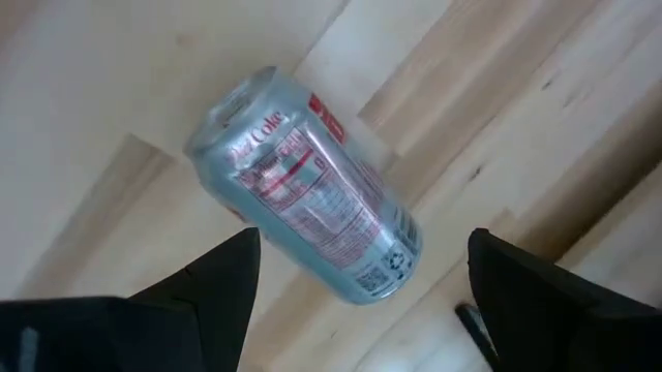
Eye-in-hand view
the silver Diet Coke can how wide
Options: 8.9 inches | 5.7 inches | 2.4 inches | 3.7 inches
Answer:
2.4 inches
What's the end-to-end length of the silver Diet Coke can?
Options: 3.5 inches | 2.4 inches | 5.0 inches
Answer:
5.0 inches
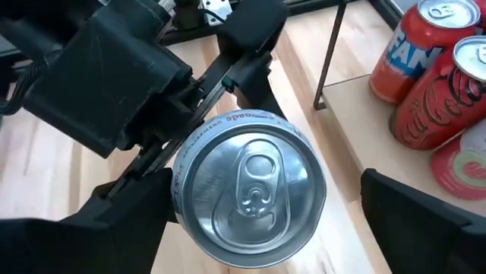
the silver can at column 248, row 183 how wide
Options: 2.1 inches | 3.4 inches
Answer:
2.1 inches
